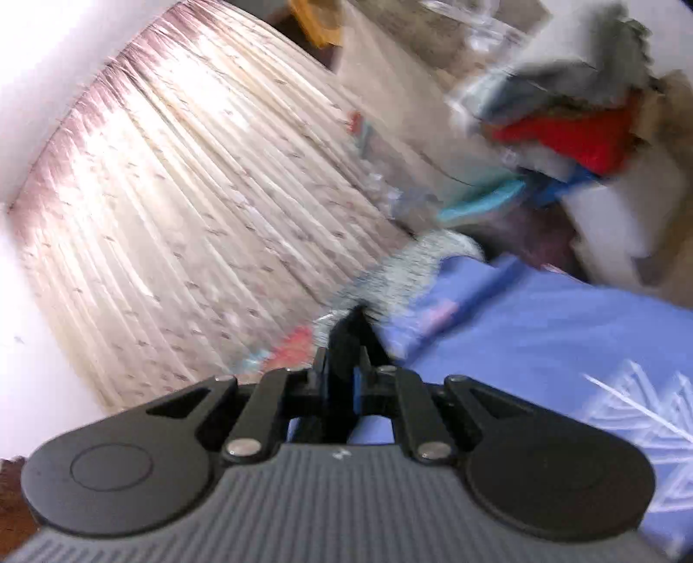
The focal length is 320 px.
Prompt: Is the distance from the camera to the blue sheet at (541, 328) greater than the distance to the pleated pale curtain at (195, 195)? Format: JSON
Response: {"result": false}

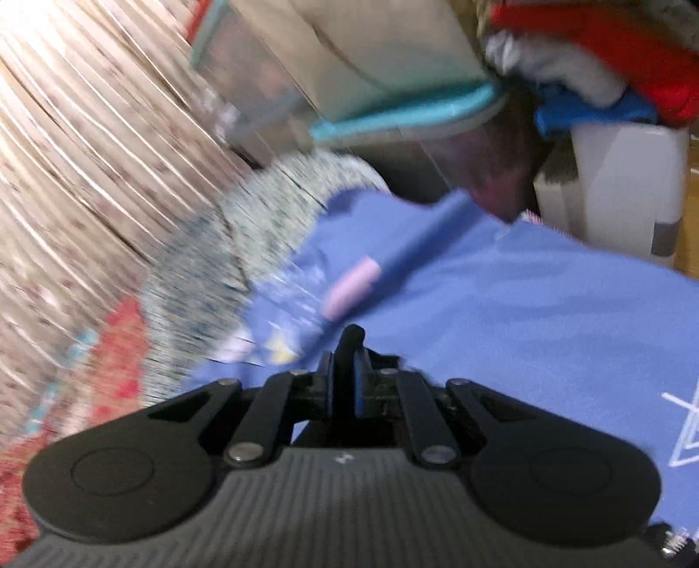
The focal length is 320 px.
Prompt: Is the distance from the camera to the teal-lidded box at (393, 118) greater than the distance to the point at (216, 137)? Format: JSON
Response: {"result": false}

